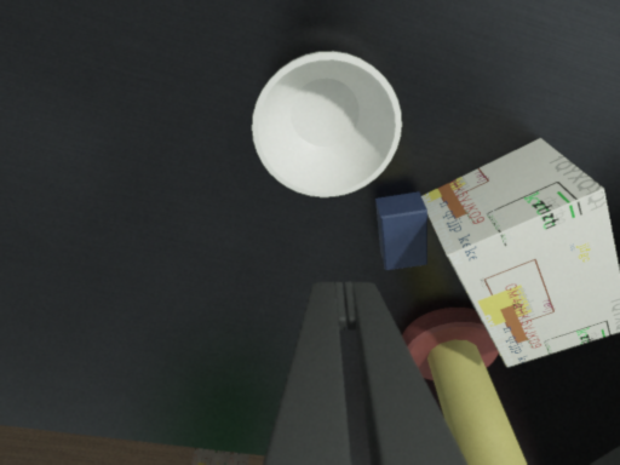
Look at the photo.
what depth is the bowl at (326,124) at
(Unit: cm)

24.0 cm.

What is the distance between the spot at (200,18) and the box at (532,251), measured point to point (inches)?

9.1 in.

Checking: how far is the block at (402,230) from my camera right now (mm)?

263 mm.

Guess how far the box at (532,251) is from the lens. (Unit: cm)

22.0 cm.

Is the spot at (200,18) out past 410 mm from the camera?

Nope.

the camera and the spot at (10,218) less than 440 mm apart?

Yep.

